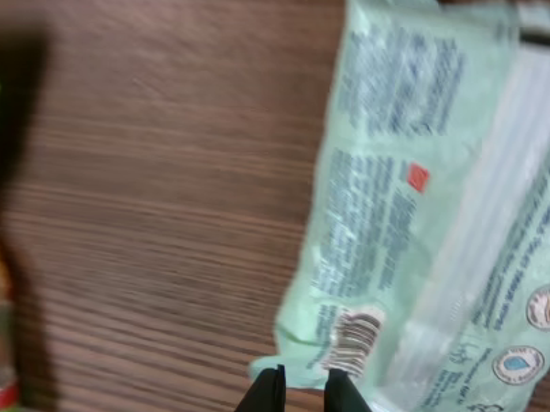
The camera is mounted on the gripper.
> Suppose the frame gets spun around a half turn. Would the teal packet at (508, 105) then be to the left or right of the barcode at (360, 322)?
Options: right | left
left
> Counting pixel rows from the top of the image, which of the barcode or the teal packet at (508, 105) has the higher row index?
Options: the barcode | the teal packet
the barcode
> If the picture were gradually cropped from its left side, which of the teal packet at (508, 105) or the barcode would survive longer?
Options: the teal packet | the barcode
the teal packet
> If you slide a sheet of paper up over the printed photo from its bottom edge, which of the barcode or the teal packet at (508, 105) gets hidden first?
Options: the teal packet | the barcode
the barcode
